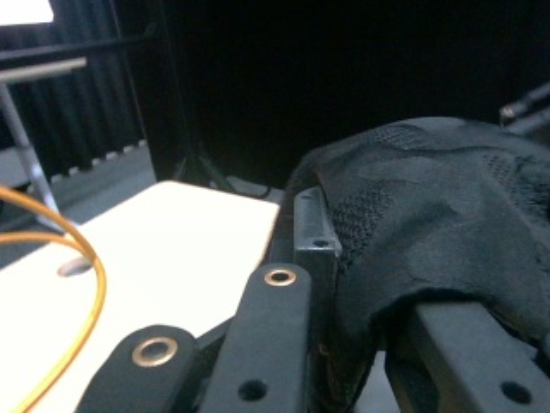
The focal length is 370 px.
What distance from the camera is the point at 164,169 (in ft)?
5.534

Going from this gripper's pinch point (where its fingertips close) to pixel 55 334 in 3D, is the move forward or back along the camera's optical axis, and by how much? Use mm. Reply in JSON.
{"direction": "forward", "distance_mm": 295}

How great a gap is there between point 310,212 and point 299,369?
0.161 feet

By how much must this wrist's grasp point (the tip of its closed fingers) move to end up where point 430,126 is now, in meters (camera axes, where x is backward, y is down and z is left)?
(-0.003, -0.033, -0.033)

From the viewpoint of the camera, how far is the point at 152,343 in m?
0.061

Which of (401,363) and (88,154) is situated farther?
(88,154)

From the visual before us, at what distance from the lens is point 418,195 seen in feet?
0.272

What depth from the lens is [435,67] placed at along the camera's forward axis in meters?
0.965

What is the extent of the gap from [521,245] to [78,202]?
7.311ft

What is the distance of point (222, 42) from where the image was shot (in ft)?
4.507

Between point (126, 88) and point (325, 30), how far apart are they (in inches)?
70.45

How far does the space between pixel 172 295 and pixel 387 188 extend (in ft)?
1.323

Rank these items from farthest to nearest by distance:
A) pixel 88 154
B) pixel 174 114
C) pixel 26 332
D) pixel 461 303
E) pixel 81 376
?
pixel 88 154
pixel 174 114
pixel 26 332
pixel 81 376
pixel 461 303

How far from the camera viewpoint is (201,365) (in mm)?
62

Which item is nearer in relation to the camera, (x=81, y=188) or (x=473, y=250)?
(x=473, y=250)

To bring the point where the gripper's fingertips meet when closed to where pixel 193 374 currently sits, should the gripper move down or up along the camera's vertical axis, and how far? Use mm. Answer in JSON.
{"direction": "down", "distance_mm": 18}

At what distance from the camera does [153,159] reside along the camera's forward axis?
165.8 cm

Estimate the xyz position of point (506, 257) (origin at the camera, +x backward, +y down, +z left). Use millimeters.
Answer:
(-75, 11, -48)

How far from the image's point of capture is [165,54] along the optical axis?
1.373 m

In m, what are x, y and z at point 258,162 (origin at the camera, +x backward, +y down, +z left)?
(-1.554, -0.181, 0.065)

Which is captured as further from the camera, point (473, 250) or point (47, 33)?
point (47, 33)

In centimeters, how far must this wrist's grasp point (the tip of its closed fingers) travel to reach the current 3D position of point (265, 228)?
44.6

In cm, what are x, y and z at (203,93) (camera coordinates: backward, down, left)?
(-155.5, -46.3, 29.1)

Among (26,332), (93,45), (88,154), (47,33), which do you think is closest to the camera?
(26,332)

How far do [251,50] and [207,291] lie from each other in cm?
108.5

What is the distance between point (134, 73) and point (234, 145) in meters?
0.469

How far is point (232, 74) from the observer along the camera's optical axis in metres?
1.417
